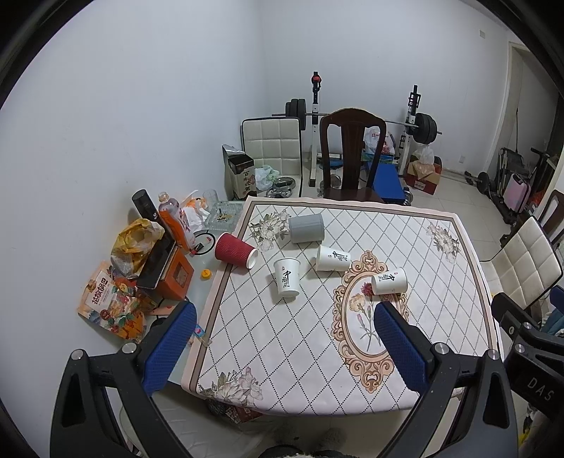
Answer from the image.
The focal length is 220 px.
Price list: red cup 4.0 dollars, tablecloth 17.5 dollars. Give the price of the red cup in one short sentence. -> The red cup costs 4.0 dollars.
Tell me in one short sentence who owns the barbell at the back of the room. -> I can't tell who owns the barbell from the photo.
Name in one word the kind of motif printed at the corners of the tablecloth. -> Floral
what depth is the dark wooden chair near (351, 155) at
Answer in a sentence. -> The range from the camera to the dark wooden chair near (351, 155) is 117.9cm.
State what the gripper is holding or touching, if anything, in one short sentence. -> The gripper doesn't appear to be holding or touching anything.
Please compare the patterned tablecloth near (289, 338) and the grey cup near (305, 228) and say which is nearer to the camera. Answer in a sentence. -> Out of the patterned tablecloth near (289, 338) and the grey cup near (305, 228), closest to the camera is the patterned tablecloth.
